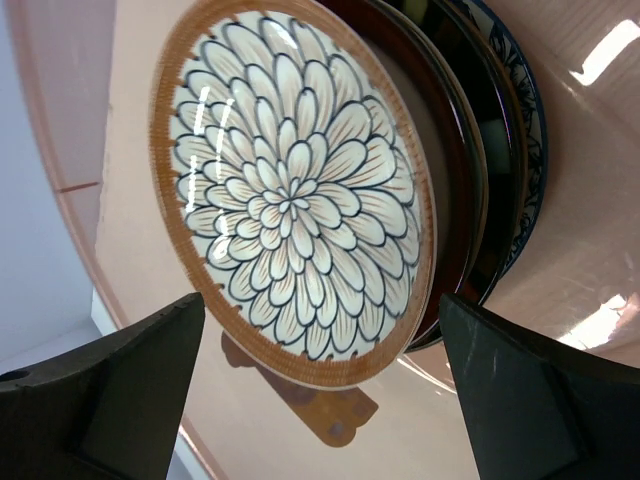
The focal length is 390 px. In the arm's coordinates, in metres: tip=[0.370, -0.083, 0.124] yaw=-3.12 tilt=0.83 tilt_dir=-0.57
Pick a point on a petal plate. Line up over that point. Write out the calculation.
Petal plate: at (295, 180)
Going straight down, the gripper lands at: (392, 259)
Offset right in the image ≈ -0.065 m
Offset up in the image ≈ 0.025 m
Image right, in the arm's axes = (cos(yaw), sin(yaw)) = (cos(-3.12), sin(-3.12)) = (-1.000, -0.022)
Image up, in the arm's axes = (-sin(yaw), cos(yaw)) = (0.022, -1.000)
Move = offset right × image right + offset up × image up = -0.065 × (-1.000, -0.022) + 0.025 × (0.022, -1.000) = (0.066, -0.024) m
New position = tip + move = (0.370, -0.083) + (0.066, -0.024) = (0.436, -0.107) m
Length of the move = √(0.066² + (-0.024)²) = 0.070 m
Lined up to begin with (within 0.02 m)? 0.070 ≥ 0.02, so no
